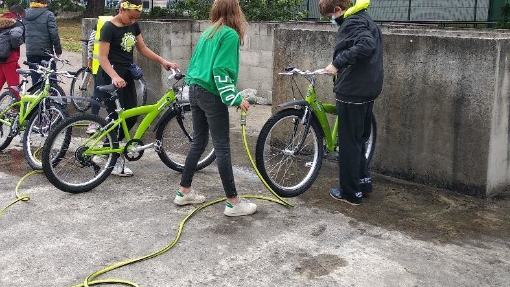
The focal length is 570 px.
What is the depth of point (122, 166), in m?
5.61
